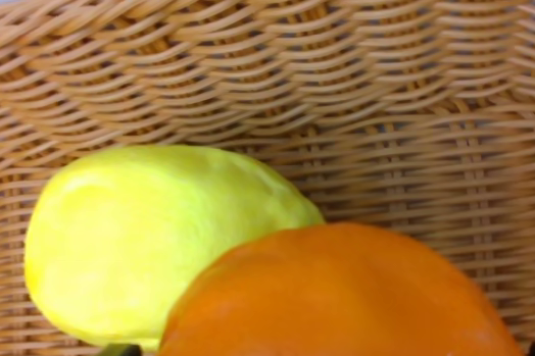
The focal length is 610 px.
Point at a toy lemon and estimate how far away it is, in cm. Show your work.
Position in the image: (144, 241)
Edges: (41, 311), (244, 156)
Span in the image = √((244 - 41)² + (311 - 156)²) = 255 px
Physical span ≈ 6.8 cm
Depth = focal length × physical span / span in the image = 610 × 6.8 / 255 = 16.3 cm
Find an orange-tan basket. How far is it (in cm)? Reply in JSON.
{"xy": [450, 92], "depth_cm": 19.1}
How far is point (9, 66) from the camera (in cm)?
19.0
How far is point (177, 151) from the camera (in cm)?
16.8
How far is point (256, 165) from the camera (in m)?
0.172
